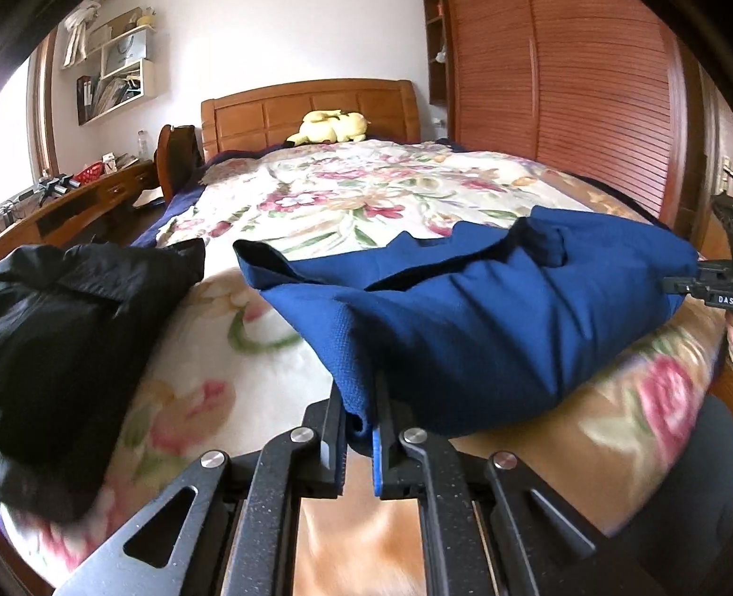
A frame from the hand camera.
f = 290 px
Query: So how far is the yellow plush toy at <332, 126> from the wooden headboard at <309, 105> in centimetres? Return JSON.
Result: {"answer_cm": 32.0}
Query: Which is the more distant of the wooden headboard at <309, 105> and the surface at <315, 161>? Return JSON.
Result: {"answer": "wooden headboard at <309, 105>"}
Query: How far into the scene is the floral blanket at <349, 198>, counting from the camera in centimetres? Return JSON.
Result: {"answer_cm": 67.8}
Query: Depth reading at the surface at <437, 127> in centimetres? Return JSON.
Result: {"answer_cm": 190.0}
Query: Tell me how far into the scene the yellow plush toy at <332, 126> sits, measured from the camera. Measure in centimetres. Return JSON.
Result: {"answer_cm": 142.9}
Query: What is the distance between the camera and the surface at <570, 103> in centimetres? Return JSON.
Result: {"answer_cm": 76.9}
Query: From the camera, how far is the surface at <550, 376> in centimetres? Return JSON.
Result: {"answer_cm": 14.5}
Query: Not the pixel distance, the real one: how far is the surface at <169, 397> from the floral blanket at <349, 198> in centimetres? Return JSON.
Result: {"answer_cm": 59.0}
